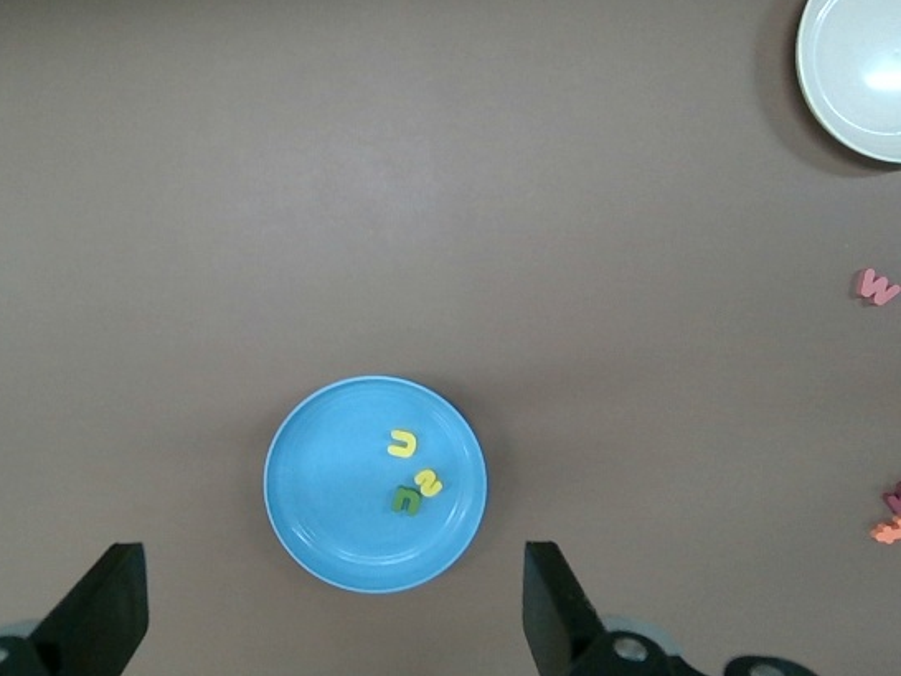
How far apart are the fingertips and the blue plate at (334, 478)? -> About 432 mm.
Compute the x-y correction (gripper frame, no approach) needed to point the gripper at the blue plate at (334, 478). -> 31 mm left, 126 mm down.
